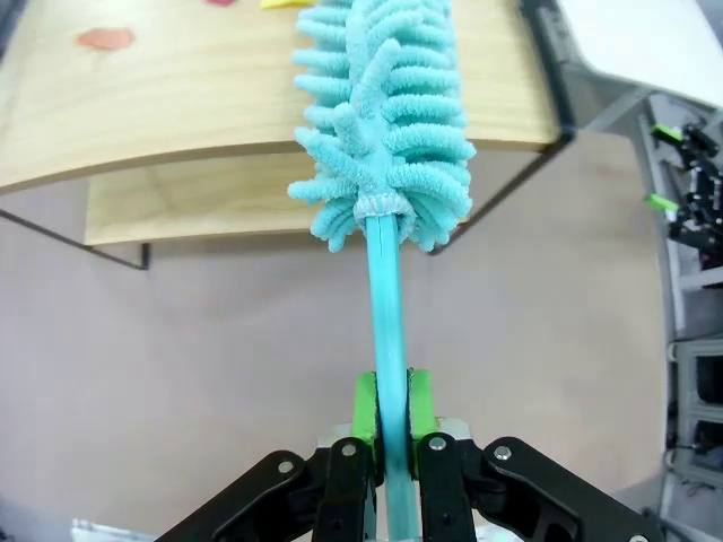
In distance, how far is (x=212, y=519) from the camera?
8.2 centimetres

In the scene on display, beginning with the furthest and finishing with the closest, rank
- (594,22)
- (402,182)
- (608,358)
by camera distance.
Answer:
(594,22), (608,358), (402,182)

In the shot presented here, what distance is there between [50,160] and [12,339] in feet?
1.668

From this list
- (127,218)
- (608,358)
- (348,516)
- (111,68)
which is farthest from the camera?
(608,358)

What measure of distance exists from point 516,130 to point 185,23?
8.40 inches

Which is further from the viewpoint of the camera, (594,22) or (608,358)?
(594,22)

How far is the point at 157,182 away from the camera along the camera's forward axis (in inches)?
14.66

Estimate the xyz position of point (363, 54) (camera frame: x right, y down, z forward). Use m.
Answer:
(-0.001, -0.082, 0.135)

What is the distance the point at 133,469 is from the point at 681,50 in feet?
4.748

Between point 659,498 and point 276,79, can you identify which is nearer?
point 276,79

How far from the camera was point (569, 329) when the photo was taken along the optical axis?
1.809 feet

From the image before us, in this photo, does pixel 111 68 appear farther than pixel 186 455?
No

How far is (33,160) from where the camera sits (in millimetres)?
189

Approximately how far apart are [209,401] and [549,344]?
478mm

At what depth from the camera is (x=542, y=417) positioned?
531 mm

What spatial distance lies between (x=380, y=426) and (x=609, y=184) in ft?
2.122

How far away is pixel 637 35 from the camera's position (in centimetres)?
68.1

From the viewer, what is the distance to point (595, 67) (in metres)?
0.644

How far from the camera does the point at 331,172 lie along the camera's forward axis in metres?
0.138

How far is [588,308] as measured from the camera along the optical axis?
55.8 centimetres

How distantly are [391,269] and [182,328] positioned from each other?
0.462 metres

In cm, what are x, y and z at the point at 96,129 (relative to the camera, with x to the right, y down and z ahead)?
(-15.8, -8.8, 19.4)

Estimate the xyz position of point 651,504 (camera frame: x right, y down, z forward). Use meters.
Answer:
(1.514, 1.195, 1.552)
